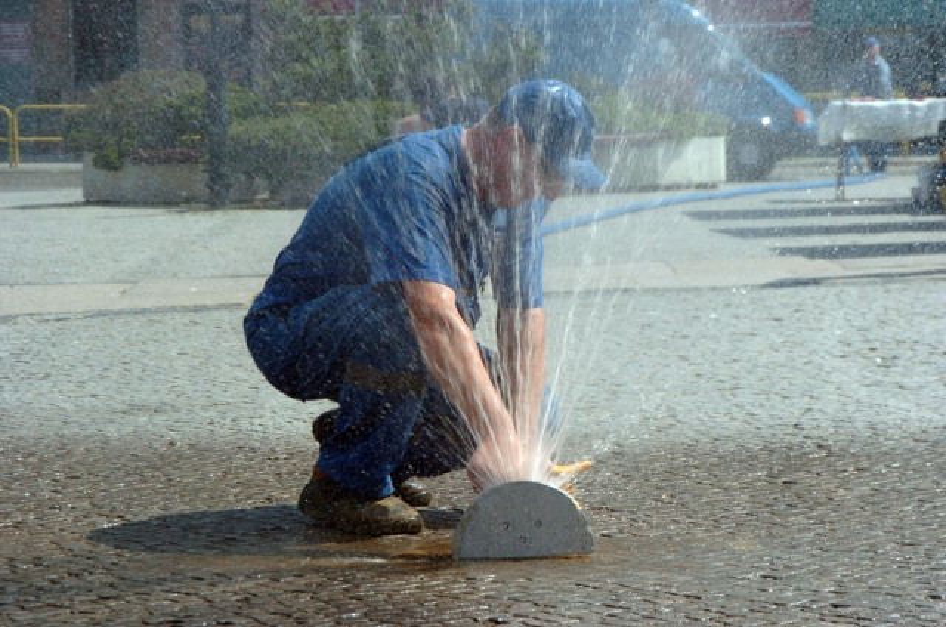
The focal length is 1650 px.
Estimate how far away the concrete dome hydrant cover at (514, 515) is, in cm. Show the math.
Opposite edges: (453, 535), (591, 528)
True span ≈ 32.2 cm
Span in pixels = √((591 - 453)² + (535 - 528)²) = 138 px
Depth = focal length × true span / span in pixels = 1650 × 32.2 / 138 = 385.0 cm
